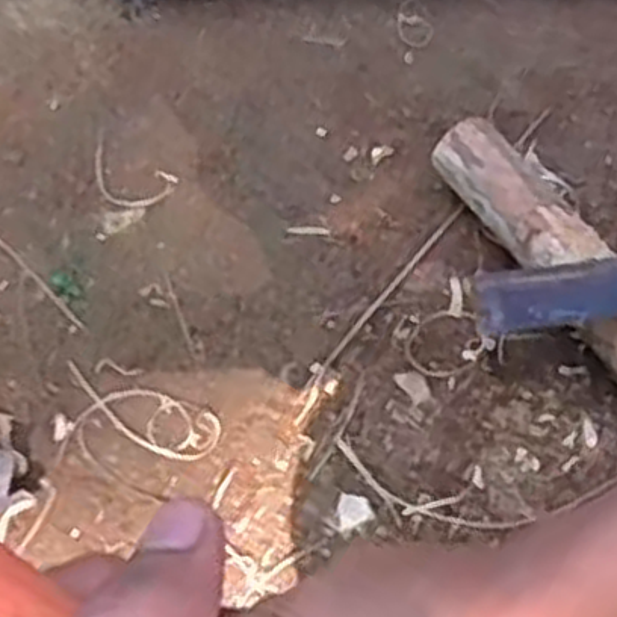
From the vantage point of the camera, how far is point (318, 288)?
0.892 metres

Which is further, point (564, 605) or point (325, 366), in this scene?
point (325, 366)

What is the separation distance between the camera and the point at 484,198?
0.858 meters

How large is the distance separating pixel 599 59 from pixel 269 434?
46.1cm

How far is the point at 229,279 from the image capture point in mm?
906

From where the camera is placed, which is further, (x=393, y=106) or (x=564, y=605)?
(x=393, y=106)

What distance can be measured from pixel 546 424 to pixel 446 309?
126 mm

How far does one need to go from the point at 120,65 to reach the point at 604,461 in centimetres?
58.0

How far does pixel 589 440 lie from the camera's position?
78.5 cm

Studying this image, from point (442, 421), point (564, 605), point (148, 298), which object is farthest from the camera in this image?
point (148, 298)

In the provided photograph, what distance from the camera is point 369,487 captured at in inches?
31.30

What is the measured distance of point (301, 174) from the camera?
0.955 metres

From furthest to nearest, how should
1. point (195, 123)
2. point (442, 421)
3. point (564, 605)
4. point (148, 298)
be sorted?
point (195, 123)
point (148, 298)
point (442, 421)
point (564, 605)

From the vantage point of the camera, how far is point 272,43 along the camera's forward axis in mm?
1039

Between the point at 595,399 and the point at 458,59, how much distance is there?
36.7cm

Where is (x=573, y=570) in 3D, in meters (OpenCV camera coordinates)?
(0.089, 0.088, 0.364)

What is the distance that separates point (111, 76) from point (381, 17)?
0.261m

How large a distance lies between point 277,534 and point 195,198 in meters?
0.312

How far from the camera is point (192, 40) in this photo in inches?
41.65

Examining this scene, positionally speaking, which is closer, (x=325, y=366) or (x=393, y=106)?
(x=325, y=366)

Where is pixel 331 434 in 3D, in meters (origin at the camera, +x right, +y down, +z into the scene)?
(0.019, 0.093, 0.821)

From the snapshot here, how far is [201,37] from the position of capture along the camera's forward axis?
1058mm

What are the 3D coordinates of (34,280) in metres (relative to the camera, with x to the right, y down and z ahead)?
(-0.222, -0.025, 0.931)
